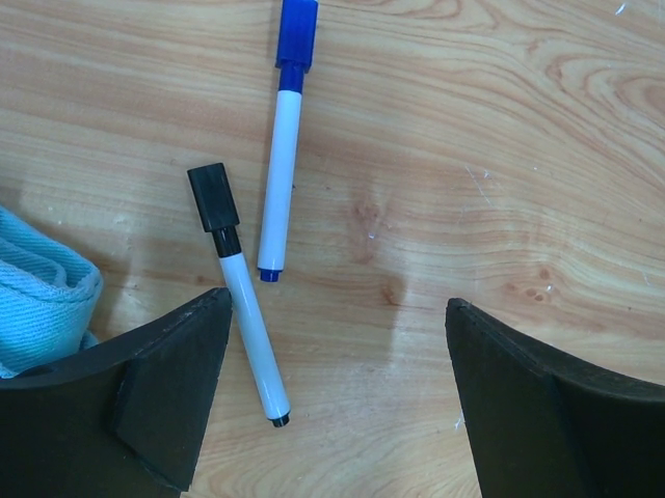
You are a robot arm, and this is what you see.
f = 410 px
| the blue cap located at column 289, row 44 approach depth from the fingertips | 6.9 centimeters |
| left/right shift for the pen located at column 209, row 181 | left 4.6 centimeters |
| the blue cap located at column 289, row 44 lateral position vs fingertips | left 1.9 centimeters |
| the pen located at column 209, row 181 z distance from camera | 14.3 centimeters |
